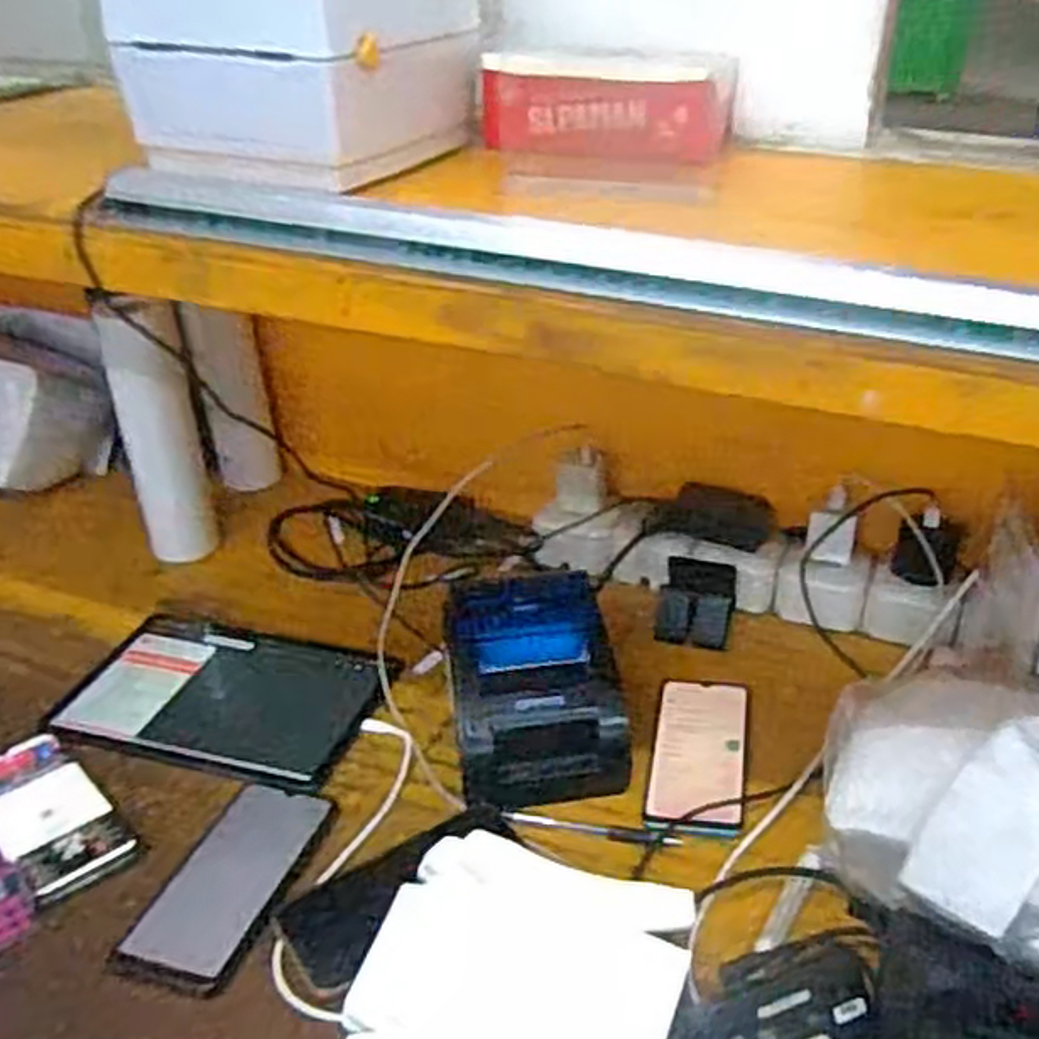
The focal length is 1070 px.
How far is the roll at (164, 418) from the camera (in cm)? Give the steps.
Opposite edges: (136, 310), (192, 565)
True span across the view ≈ 24.9 cm
Span in pixels = sqrt((192 - 136)^2 + (565 - 310)^2) = 261 px
Depth = focal length * true span / span in pixels = 1070 * 24.9 / 261 = 102.1 cm
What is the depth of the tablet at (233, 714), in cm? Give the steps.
Opposite edges: (80, 682), (358, 734)
True span across the view ≈ 23.6 cm
Span in pixels = sqrt((358 - 80)^2 + (734 - 682)^2) = 283 px
Depth = focal length * true span / span in pixels = 1070 * 23.6 / 283 = 89.2 cm
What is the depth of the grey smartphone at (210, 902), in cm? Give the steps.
Opposite edges: (302, 793), (159, 982)
True span across the view ≈ 16.3 cm
Span in pixels = sqrt((302 - 159)^2 + (982 - 793)^2) = 237 px
Depth = focal length * true span / span in pixels = 1070 * 16.3 / 237 = 73.6 cm
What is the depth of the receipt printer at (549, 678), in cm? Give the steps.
Opposite edges: (536, 569), (536, 808)
True span across the view ≈ 18.1 cm
Span in pixels = 808 - 569 = 239 px
Depth = focal length * true span / span in pixels = 1070 * 18.1 / 239 = 81.0 cm
